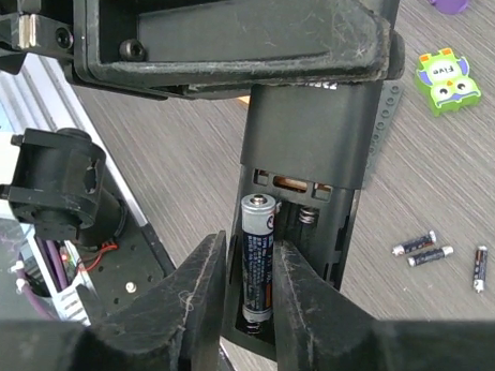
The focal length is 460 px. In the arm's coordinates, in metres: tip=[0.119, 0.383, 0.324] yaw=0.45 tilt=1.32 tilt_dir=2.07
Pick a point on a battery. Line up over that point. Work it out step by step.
Battery: at (258, 204)
Spot straight below the gripper: (247, 248)
Error right in the picture ≈ 0.008 m
Error up in the picture ≈ 0.006 m
Picture right, in the arm's axes = (cos(yaw), sin(yaw)) = (cos(0.45), sin(0.45)) = (0.900, 0.435)
Picture up, in the arm's axes = (-sin(yaw), cos(yaw)) = (-0.435, 0.900)
Move = error right · picture right + error up · picture up = 0.008 · (0.900, 0.435) + 0.006 · (-0.435, 0.900) = (0.005, 0.009) m
New position = tip + move = (0.119, 0.383) + (0.005, 0.009) = (0.124, 0.392) m
Distance to move = √(0.005² + 0.009²) = 0.010 m
Already lined up (within 0.02 m)? 0.010 < 0.02, so yes
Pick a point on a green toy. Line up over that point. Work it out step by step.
Green toy: at (451, 91)
Spot straight below the gripper: (247, 248)
Error right in the picture ≈ 0.156 m
Error up in the picture ≈ 0.254 m
Picture right, in the arm's axes = (cos(yaw), sin(yaw)) = (cos(0.45), sin(0.45)) = (0.900, 0.435)
Picture up, in the arm's axes = (-sin(yaw), cos(yaw)) = (-0.435, 0.900)
Move = error right · picture right + error up · picture up = 0.156 · (0.900, 0.435) + 0.254 · (-0.435, 0.900) = (0.030, 0.296) m
New position = tip + move = (0.119, 0.383) + (0.030, 0.296) = (0.149, 0.679) m
Distance to move = √(0.030² + 0.296²) = 0.298 m
Already lined up (within 0.02 m)? 0.298 ≥ 0.02, so no
